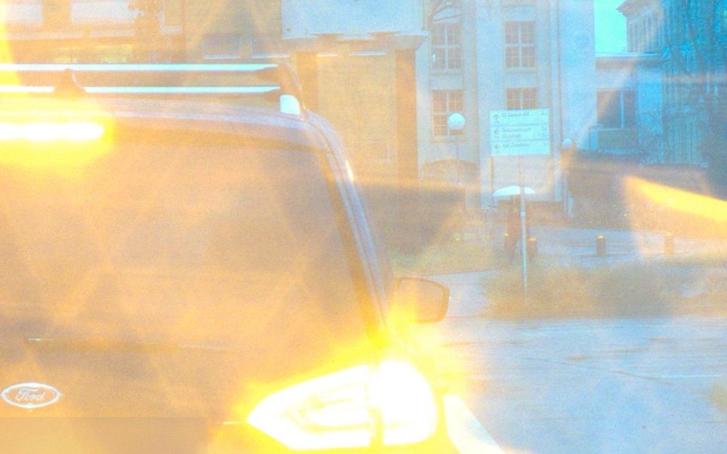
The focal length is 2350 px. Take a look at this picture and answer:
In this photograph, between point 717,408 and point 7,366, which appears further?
point 717,408

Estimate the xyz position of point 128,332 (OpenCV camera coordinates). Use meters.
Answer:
(-0.47, 0.21, 4.73)

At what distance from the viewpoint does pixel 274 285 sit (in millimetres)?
4793

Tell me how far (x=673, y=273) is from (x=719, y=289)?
270 mm

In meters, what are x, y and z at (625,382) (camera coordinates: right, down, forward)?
(1.41, 0.83, 12.60)

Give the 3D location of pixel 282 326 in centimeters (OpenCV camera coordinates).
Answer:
(-17, 21, 491)

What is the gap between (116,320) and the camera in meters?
4.78

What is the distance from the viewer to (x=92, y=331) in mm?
4719

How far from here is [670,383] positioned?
500 inches

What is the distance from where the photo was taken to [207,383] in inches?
187

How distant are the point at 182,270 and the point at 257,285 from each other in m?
0.16

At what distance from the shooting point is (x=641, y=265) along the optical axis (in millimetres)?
12769

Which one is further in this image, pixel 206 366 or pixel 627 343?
pixel 627 343

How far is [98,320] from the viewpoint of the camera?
4.76m

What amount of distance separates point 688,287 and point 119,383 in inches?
325

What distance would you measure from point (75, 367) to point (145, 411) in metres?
0.17

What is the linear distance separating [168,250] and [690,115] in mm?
8134

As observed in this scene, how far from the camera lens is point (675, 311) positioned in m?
12.6

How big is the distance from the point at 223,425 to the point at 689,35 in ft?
27.3

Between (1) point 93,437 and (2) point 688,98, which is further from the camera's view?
(2) point 688,98

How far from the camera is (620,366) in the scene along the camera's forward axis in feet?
41.8
